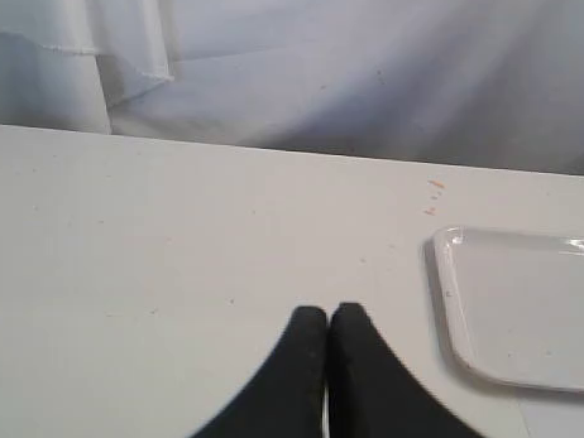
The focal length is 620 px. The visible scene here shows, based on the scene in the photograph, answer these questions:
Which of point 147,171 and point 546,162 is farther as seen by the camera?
point 546,162

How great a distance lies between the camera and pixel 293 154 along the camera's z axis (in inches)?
28.71

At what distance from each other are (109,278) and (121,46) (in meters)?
0.480

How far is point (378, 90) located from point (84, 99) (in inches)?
16.07

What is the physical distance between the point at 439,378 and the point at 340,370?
0.334 metres

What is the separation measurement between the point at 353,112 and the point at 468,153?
0.187 meters

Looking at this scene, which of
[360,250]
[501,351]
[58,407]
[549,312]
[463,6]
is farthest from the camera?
[463,6]

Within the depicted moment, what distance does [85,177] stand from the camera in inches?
25.68

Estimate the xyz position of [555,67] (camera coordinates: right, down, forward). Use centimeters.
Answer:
(36.7, -21.1, 85.2)

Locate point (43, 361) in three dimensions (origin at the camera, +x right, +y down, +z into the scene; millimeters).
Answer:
(-158, 91, 411)

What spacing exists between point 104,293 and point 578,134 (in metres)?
0.723

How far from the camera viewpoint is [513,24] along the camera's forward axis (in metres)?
0.825

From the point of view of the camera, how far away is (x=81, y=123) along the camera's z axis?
888mm

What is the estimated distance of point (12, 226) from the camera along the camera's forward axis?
0.560m

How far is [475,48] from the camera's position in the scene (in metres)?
0.845

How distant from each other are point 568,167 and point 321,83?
39.4cm

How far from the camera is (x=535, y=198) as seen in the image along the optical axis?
0.651 m

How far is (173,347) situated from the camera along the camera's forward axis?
16.77 inches

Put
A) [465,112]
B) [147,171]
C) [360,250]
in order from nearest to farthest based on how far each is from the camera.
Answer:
1. [360,250]
2. [147,171]
3. [465,112]

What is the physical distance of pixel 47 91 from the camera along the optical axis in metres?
0.862

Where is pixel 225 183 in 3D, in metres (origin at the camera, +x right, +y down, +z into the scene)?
(-0.069, -0.037, 0.653)

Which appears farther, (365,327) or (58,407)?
(58,407)
